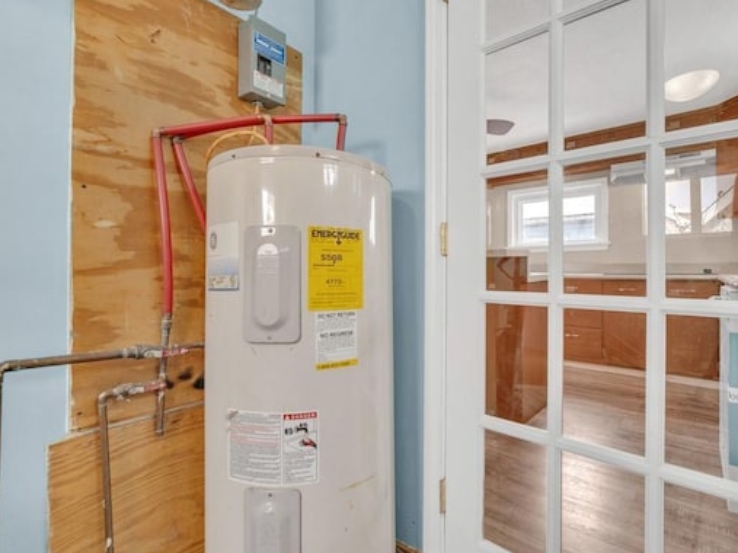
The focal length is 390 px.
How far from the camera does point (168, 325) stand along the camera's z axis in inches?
44.9

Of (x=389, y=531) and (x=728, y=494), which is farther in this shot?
(x=389, y=531)

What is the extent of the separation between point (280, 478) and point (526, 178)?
1.01 meters

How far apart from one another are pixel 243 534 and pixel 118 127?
109 cm

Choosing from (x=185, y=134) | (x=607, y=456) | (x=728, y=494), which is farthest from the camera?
(x=185, y=134)

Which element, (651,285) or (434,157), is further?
(434,157)

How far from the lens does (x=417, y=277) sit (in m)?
1.30

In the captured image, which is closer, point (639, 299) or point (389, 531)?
point (639, 299)

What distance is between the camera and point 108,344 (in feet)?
3.53

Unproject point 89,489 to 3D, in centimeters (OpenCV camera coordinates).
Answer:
(-71, 55, 105)

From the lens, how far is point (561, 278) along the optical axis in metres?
1.02

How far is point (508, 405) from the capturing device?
1.13 m

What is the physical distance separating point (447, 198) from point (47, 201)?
106 centimetres

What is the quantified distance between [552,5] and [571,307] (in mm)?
825

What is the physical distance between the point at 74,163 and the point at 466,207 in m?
1.06

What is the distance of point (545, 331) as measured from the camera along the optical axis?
105cm

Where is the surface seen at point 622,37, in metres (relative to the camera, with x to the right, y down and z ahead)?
(0.63, -0.59, 0.92)

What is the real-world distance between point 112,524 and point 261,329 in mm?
679

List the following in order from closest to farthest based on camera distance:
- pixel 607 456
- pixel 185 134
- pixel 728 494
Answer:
1. pixel 728 494
2. pixel 607 456
3. pixel 185 134

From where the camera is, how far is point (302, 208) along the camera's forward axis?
0.91m

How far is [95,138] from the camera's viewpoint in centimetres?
105

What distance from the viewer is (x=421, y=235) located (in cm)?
130

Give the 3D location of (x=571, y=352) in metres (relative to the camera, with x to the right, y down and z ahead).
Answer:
(0.54, 0.20, 1.01)
